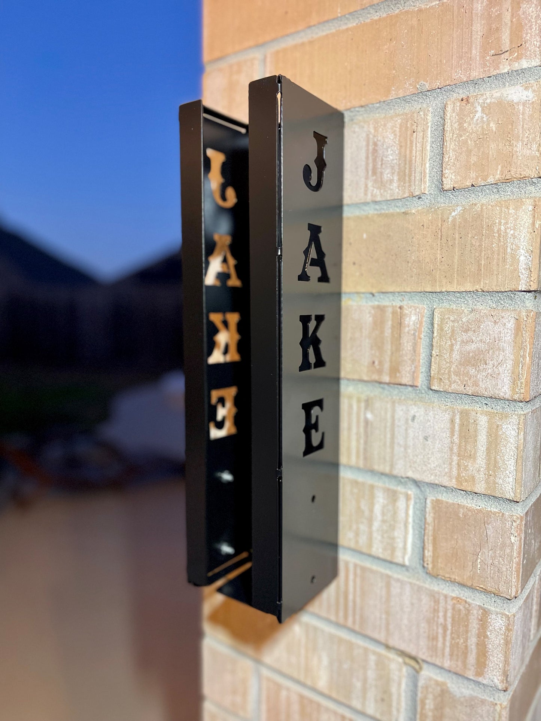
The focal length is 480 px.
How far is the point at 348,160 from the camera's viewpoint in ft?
1.49

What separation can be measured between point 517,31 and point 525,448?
0.32 m

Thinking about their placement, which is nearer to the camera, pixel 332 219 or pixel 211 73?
pixel 332 219

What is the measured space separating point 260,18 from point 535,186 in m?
0.35

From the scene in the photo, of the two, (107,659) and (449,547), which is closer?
(449,547)

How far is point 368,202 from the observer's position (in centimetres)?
45

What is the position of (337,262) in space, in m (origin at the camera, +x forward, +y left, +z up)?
(0.45, -0.06, 0.09)

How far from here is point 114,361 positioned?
7.45 ft

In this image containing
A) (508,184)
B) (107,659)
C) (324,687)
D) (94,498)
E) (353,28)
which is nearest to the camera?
(508,184)

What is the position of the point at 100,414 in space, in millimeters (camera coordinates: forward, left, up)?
(2312, 829, -260)

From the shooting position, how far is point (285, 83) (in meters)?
0.34

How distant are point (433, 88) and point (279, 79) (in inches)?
5.8

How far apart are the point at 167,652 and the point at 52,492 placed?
114 cm

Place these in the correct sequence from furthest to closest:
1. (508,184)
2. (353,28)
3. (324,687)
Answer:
(324,687), (353,28), (508,184)

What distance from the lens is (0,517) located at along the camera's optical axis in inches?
83.4

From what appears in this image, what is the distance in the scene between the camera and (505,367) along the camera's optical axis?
0.38 meters

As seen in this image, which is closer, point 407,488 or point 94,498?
point 407,488

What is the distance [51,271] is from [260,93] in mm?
1792

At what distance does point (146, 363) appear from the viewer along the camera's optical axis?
2361 mm

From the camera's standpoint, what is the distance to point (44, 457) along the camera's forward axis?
2168 millimetres

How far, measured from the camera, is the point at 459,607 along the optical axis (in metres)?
0.42

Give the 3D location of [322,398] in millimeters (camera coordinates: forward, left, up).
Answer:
(438, -48, -35)

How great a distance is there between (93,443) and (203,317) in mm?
2123
